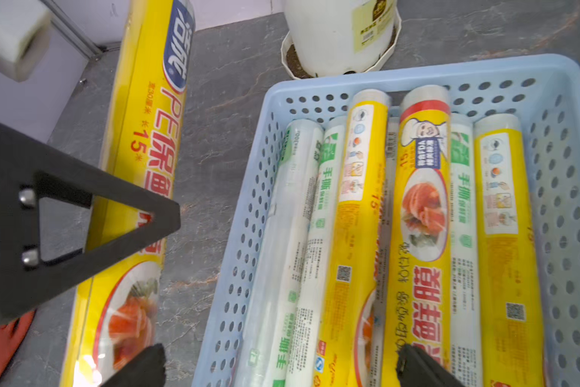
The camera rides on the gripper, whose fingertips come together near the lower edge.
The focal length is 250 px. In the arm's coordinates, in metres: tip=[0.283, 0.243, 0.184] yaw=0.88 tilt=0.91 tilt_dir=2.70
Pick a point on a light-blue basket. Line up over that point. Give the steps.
Light-blue basket: pixel (531, 86)
Going straight down, the gripper lands at: (319, 352)
Gap right in the image ≈ 0.184 m
Gap up in the image ≈ 0.189 m
Image right, in the arm's axes = (cos(yaw), sin(yaw)) = (cos(0.88), sin(0.88)) = (0.637, 0.771)
Image up, in the arm's axes = (-sin(yaw), cos(yaw)) = (-0.771, 0.637)
Move = gap right × image right + gap up × image up = 0.184 × (0.637, 0.771) + 0.189 × (-0.771, 0.637) = (-0.029, 0.262) m
New position = tip + move = (0.283, 0.243) + (-0.029, 0.262) = (0.254, 0.505) m
Distance to move = √((-0.029)² + 0.262²) = 0.264 m
Already lined up (within 0.02 m)? 0.264 ≥ 0.02, so no
